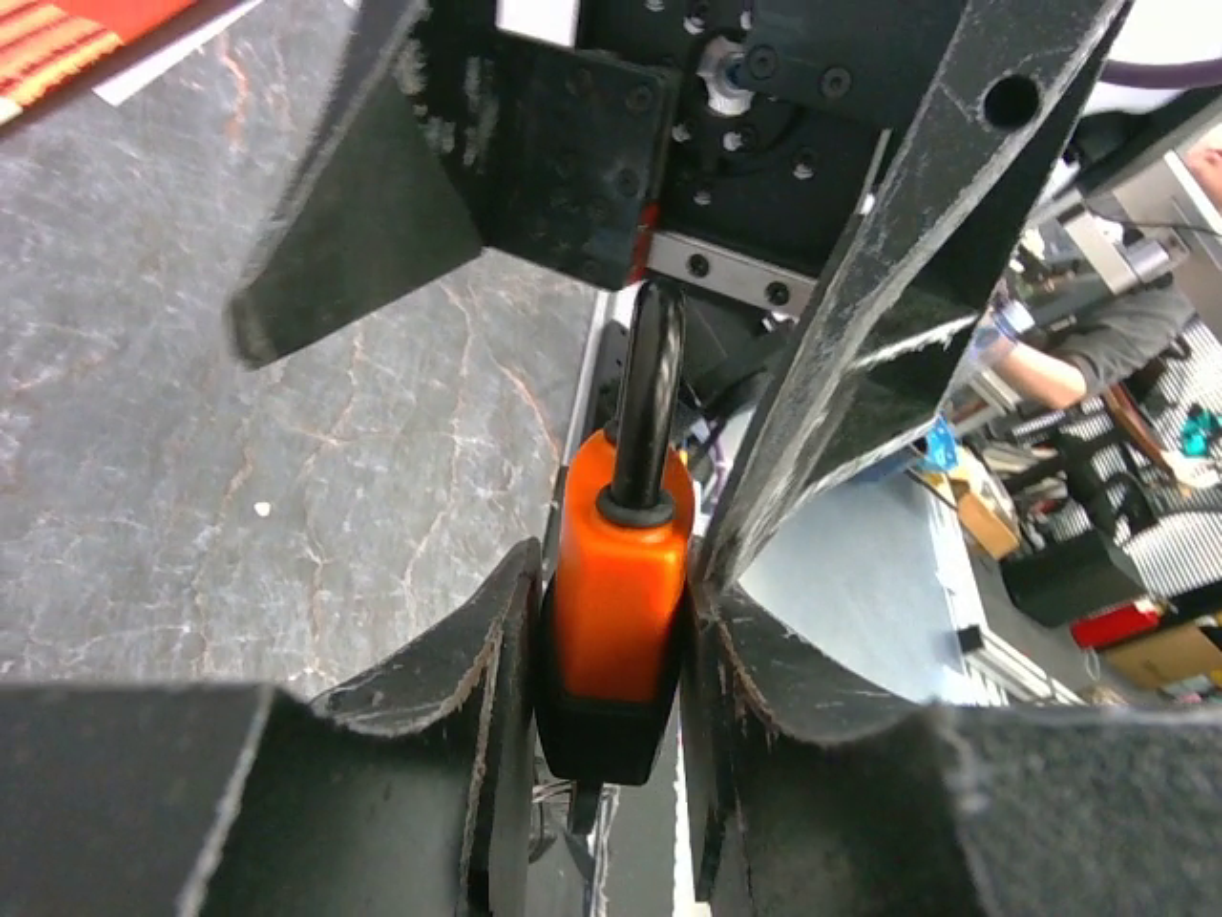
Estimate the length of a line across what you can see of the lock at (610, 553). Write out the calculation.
Physical span ~ 1.8 cm
Opposite edges: (558, 548), (683, 560)
Span in the image = sqrt((683 - 558)**2 + (560 - 548)**2) = 126 px
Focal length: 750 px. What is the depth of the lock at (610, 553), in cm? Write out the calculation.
Depth = focal length * physical span / span in the image = 750 * 1.8 / 126 = 10.7 cm
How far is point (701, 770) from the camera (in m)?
0.09
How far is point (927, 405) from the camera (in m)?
0.15
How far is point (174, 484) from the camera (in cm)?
32.3
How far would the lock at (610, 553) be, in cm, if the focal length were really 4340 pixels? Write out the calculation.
Depth = focal length * physical span / span in the image = 4340 * 1.8 / 126 = 62.0 cm
